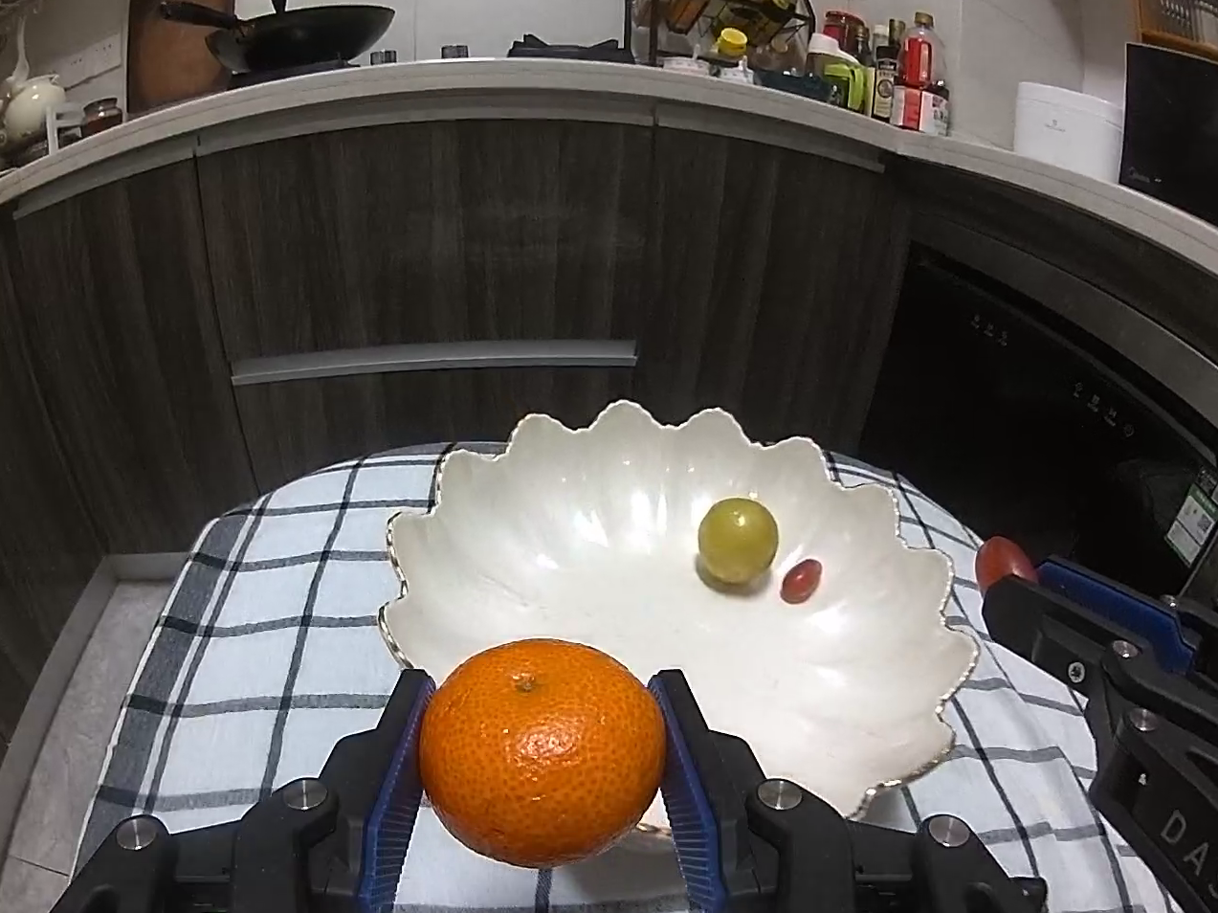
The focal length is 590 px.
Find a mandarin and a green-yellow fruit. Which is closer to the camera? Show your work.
Mandarin: pixel (539, 741), depth ≈ 9.1 cm
Green-yellow fruit: pixel (736, 537), depth ≈ 31.1 cm
Depths: 9.1 < 31.1
Answer: mandarin
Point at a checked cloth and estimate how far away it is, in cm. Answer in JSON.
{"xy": [268, 658], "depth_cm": 28.4}
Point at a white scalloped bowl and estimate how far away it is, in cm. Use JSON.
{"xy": [565, 533], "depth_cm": 35.5}
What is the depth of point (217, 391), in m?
0.759
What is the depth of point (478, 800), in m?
0.087
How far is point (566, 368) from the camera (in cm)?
80.3
